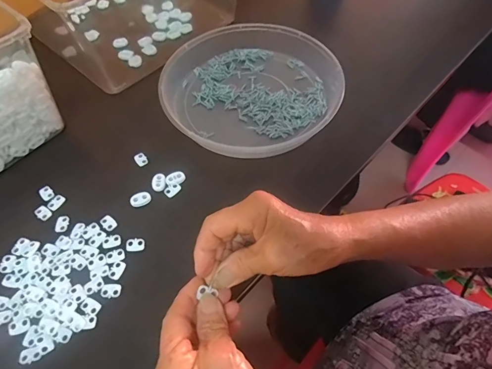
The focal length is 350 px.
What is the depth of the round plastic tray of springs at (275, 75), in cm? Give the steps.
Opposite edges: (158, 90), (345, 90)
Real span: about 25.3 cm
Span in the image = 345 - 158 = 187 px
Depth = focal length * real span / span in the image = 350 * 25.3 / 187 = 47.4 cm
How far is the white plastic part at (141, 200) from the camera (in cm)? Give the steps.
Opposite edges: (130, 203), (150, 195)
Real span: about 2.5 cm
Span in the image = sqrt((150 - 130)^2 + (203 - 195)^2) = 22 px
Depth = focal length * real span / span in the image = 350 * 2.5 / 22 = 39.8 cm
